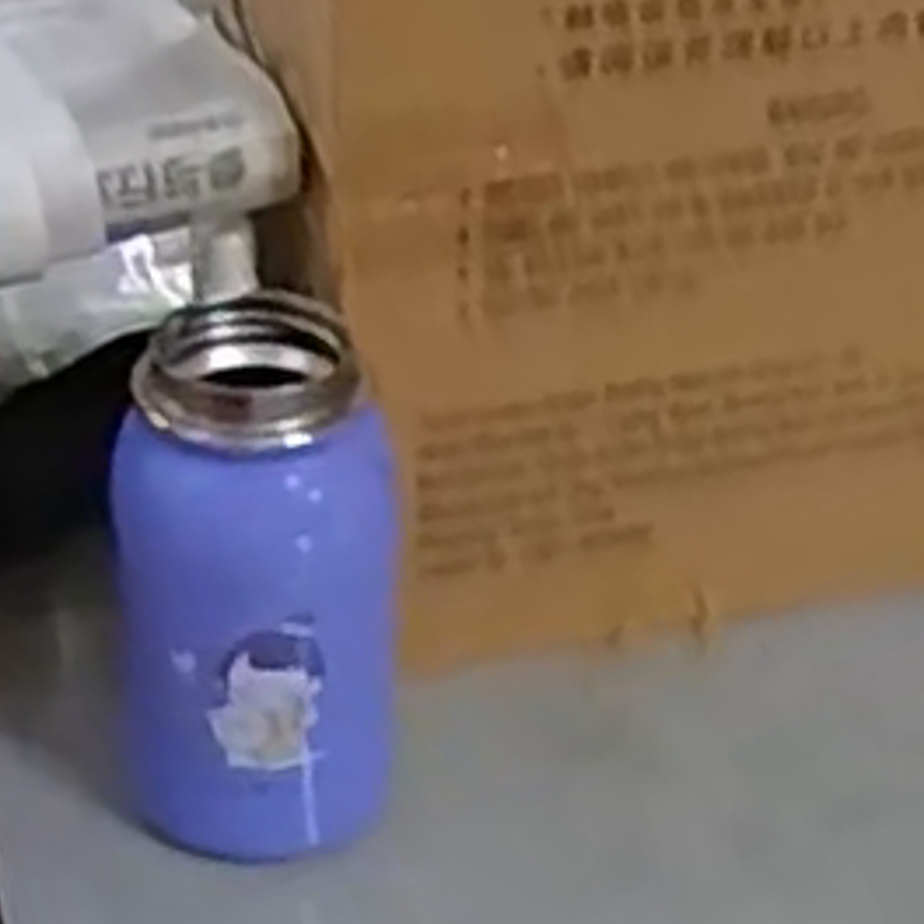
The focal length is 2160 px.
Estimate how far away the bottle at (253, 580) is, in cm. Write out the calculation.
Edge pixels: (253, 294), (253, 867)
Real span: about 15.2 cm
Apparent span = 867 - 294 = 573 px
Depth = focal length * real span / apparent span = 2160 * 15.2 / 573 = 57.3 cm
